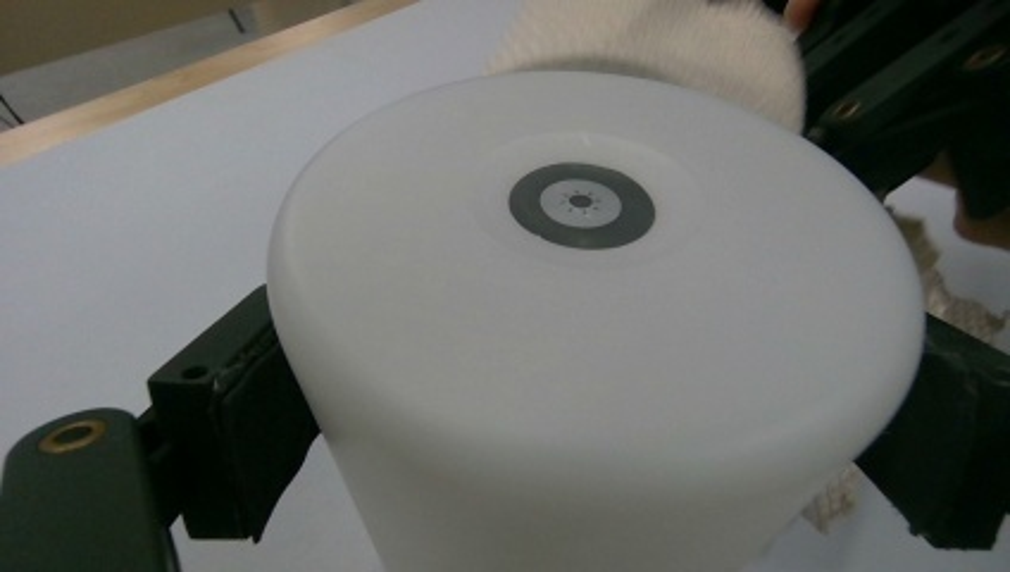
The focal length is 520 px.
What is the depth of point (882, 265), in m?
0.06
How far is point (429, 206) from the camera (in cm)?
7.0
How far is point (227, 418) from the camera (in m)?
0.07
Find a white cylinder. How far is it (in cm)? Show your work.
Pixel: (596, 322)
Opposite edges: (275, 321), (923, 321)
Size in pixels = 923 - 275 = 648 px
Physical size ≈ 7.5 cm
Depth = focal length × physical size / size in pixels = 520 × 7.5 / 648 = 6.0 cm
